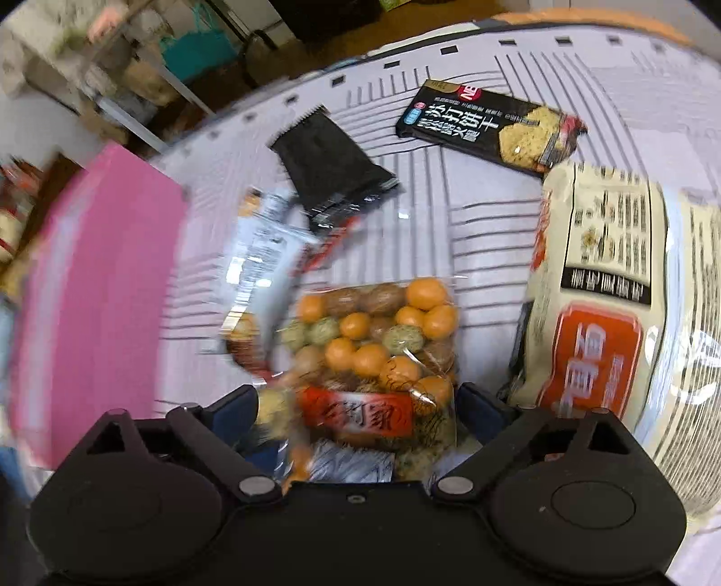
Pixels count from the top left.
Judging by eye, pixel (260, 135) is 285 millimetres from the camera.
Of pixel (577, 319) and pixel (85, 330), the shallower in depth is pixel (577, 319).
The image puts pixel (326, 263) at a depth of 205 millimetres.
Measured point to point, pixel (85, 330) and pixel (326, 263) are 188 millimetres apart.
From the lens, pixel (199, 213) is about 288 millimetres away.
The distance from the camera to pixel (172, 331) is 260 millimetres.
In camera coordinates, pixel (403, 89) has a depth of 224 millimetres.
